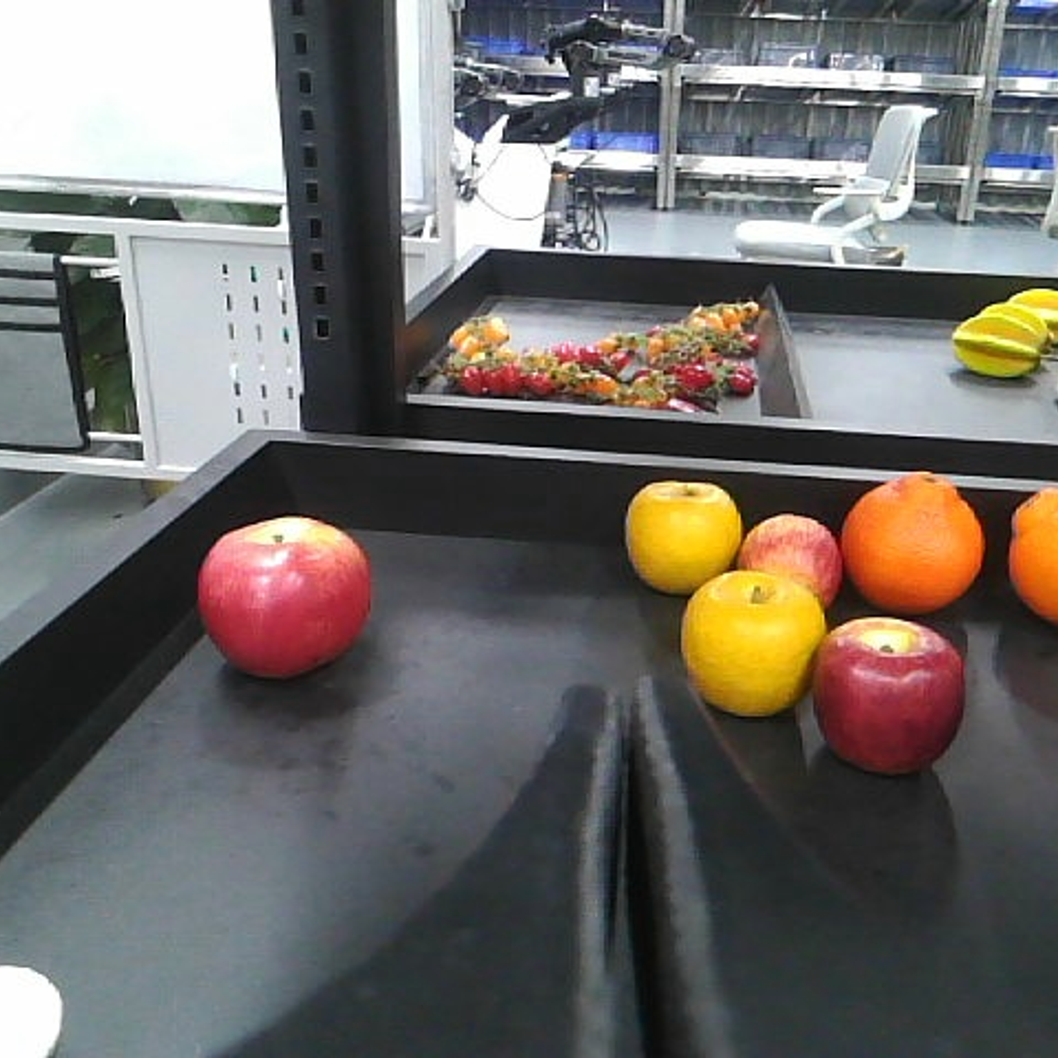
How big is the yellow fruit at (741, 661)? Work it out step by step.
Real size ≈ 8.5 cm
Opposite edges: (725, 711), (771, 573)
Size in the image = √((771 - 725)² + (711 - 573)²) = 145 px
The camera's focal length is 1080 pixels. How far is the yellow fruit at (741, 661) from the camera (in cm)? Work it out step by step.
Depth = focal length × real size / size in the image = 1080 × 8.5 / 145 = 63.3 cm
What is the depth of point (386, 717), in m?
0.608
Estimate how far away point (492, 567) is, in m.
0.793
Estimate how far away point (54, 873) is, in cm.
48.4
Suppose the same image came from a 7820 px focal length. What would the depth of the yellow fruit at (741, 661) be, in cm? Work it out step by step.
Depth = focal length × real size / size in the image = 7820 × 8.5 / 145 = 458.4 cm
